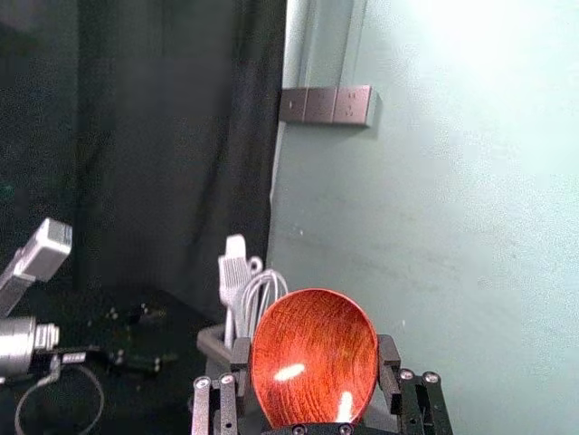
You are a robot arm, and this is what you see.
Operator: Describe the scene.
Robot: A gripper at the bottom of the view has a shiny, reddish-brown, rounded wooden object between its fingers. Behind it are a dark curtain on the left and a pale green wall with a row of socket panels on the right. A white cable and metallic equipment are also visible.
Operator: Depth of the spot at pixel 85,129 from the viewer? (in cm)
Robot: 72.8cm
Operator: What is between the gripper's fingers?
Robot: A rounded, wood-grained object
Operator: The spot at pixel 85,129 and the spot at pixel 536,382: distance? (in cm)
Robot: 101.2cm
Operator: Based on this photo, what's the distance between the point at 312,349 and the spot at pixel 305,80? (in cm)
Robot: 89.8cm
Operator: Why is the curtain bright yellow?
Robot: The curtain is actually black, not yellow.
